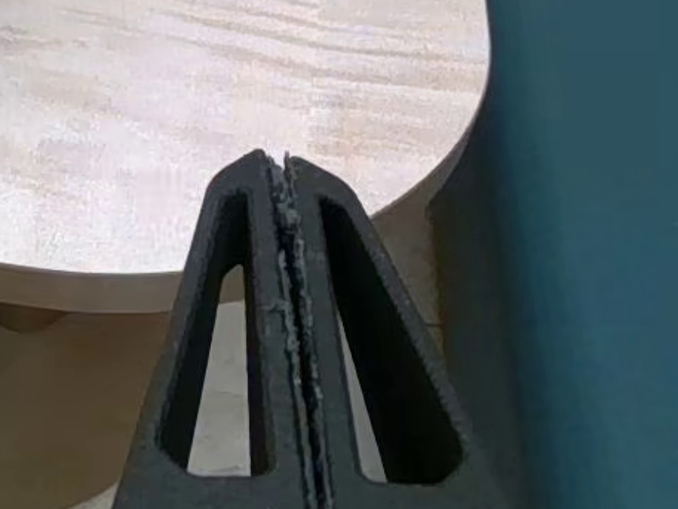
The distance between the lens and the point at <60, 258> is 10.9 inches.
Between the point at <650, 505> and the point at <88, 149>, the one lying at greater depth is the point at <650, 505>.
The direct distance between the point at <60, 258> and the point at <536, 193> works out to 20.1 inches.
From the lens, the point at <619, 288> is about 27.0 inches away.
